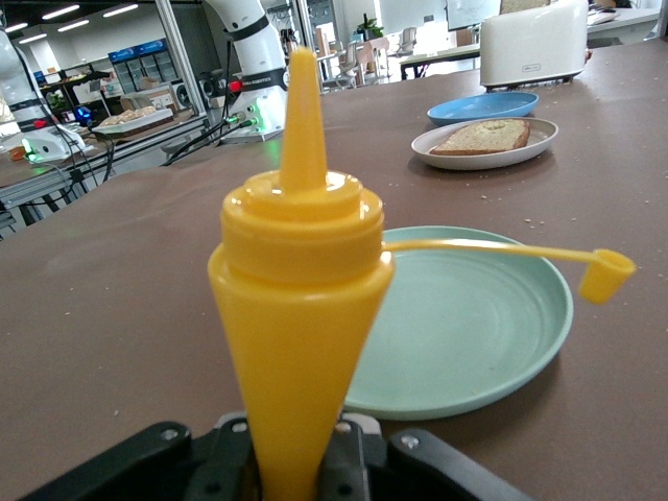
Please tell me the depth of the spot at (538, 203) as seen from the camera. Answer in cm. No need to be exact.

42cm, roughly.

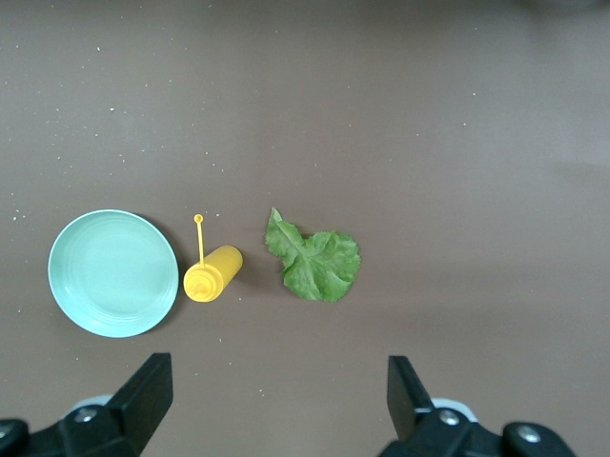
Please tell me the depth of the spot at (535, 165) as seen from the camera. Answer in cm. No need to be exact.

56cm, roughly.

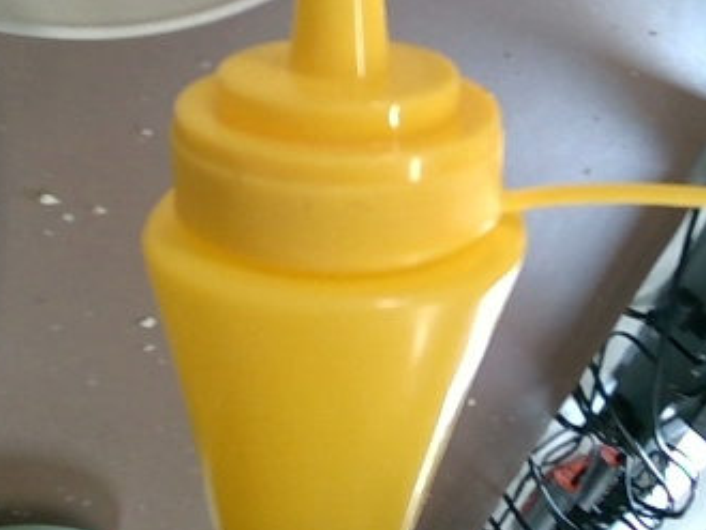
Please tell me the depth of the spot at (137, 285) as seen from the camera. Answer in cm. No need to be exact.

30cm, roughly.

